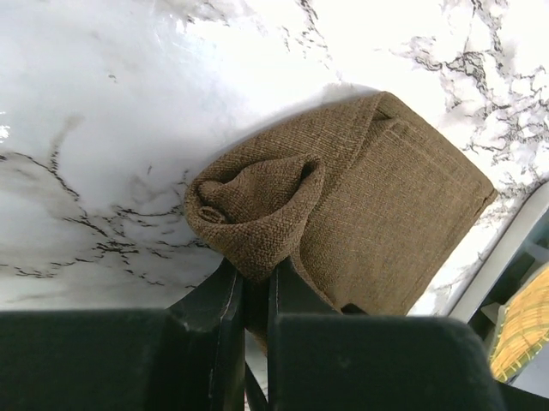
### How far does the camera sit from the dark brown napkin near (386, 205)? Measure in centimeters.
Close to 19.3 centimeters.

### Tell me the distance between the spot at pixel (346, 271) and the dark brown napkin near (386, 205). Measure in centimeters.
Looks like 4.6 centimeters.

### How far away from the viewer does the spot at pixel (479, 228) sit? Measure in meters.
Maybe 0.277 meters.

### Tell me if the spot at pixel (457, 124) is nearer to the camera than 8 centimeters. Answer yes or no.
No

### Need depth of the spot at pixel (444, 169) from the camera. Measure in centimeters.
20.7 centimeters or so.

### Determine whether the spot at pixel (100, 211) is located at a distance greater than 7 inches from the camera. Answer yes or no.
No

